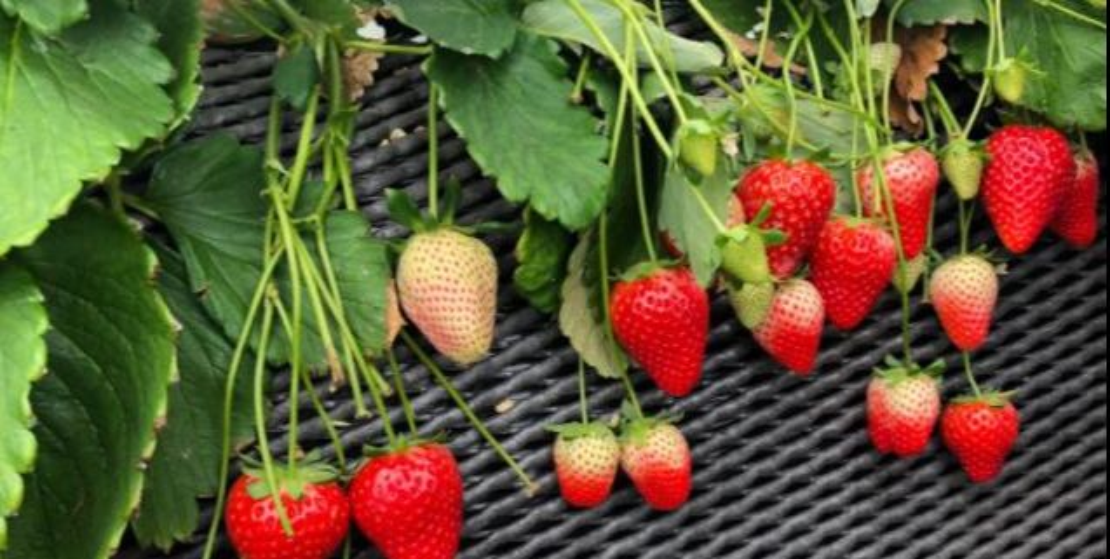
Comparing the real dimensions of the strawberry at pixel (450, 291) and the strawberry stem at pixel (467, 411), the bigger is the strawberry stem.
The strawberry at pixel (450, 291) is approximately 0.03 m in width.
From the lens, the strawberry stem at pixel (467, 411) is about 0.79 m away.
